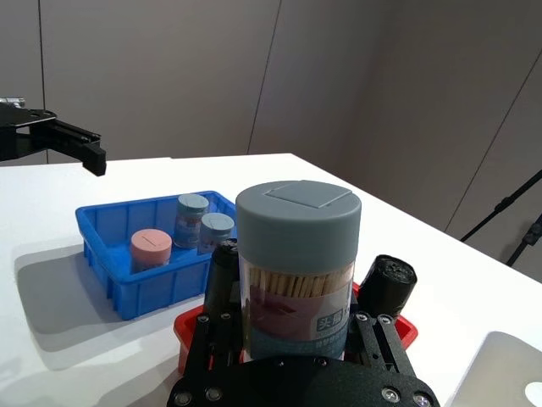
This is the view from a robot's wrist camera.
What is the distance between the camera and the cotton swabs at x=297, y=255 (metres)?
Its depth is about 0.115 m.
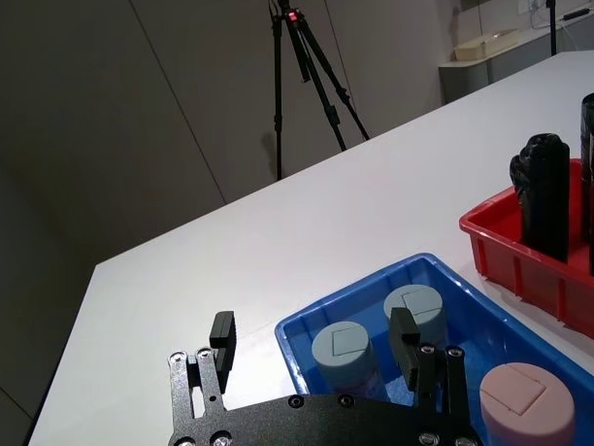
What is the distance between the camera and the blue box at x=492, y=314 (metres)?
Its depth is about 0.300 m.
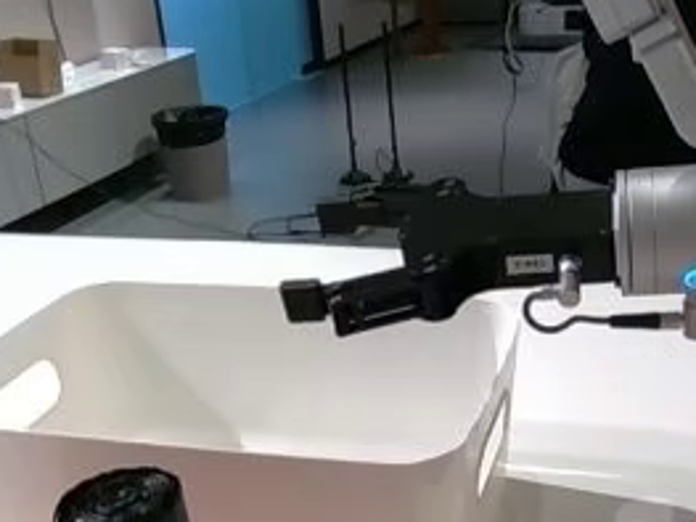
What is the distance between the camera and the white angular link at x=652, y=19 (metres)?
Its depth is about 0.392 m.
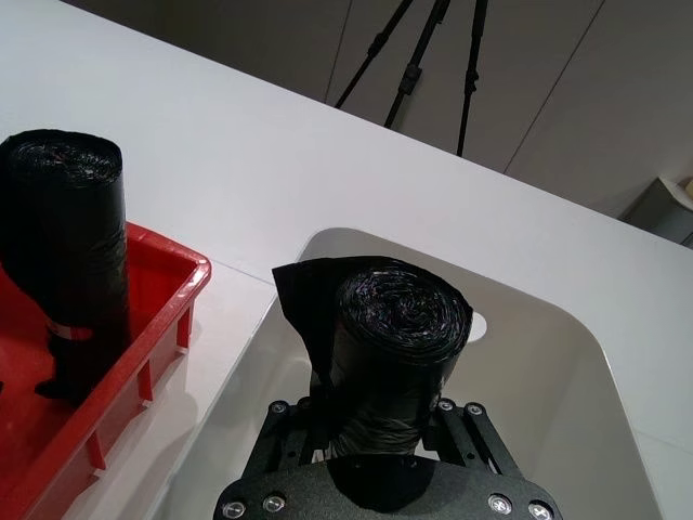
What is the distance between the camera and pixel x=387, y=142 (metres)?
Its depth is about 0.713 m.
